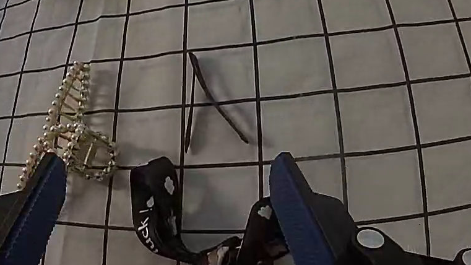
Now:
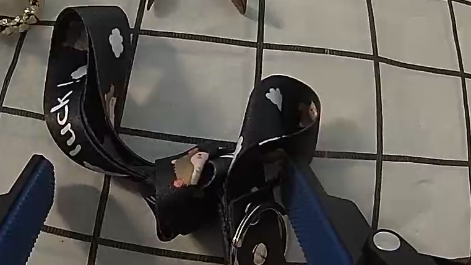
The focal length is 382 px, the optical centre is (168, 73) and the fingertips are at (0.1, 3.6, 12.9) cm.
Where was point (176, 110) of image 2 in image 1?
[214, 214]
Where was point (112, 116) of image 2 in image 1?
[174, 227]
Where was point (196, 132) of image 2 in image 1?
[226, 226]
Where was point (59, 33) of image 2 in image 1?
[133, 181]
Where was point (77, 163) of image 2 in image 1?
[159, 255]
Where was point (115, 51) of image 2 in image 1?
[169, 191]
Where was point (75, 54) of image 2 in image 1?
[146, 188]
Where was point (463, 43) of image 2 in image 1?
[421, 119]
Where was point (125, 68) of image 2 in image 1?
[178, 195]
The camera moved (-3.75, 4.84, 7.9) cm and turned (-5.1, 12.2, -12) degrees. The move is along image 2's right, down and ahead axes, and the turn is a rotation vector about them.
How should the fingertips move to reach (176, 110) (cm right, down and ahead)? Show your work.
Match in image 1: (214, 214)
Lens distortion: small
Without the rotation = (214, 214) rotated by (5.1, -12.2, 12) degrees = (107, 175)
Parallax in x = 107 − 176 = -69 px
Pixels from centre = 107 − 168 = -61 px
Depth = (focal length × move right − pixels from centre × move ahead) ÷ parallax = (382 × (-3.75) − (-61) × 7.9) ÷ (-69) = (-1432.5 − (-481.9)) ÷ (-69) = -950.6 ÷ (-69) = 13.8 cm
Right of the camera = (x − centre x) × depth ÷ focal length = (176 − 168) × 13.8 ÷ 382 = 0.3 cm
Down from the camera = (y − centre y) × depth ÷ focal length = (110 − 73) × 13.8 ÷ 382 = 1.3 cm
Offset = (right, down, depth) − fingertips = (0.3, 1.3, 13.8) − (0.1, 3.6, 12.9) = (0.2, -2.3, 0.9) cm
Between the fingers? no
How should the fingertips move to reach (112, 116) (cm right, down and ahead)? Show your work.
Match in image 1: (174, 227)
Lens distortion: too large to triangulate
Depth by eye ≈ 12.0 cm
Right of the camera = (x − centre x) × depth ÷ focal length = (112 − 168) × 12.0 ÷ 382 = -1.8 cm
Down from the camera = (y − centre y) × depth ÷ focal length = (116 − 73) × 12.0 ÷ 382 = 1.4 cm
Offset = (right, down, depth) − fingertips = (-1.8, 1.4, 12.0) − (0.1, 3.6, 12.9) = (-1.9, -2.2, -0.9) cm
Between the fingers? no
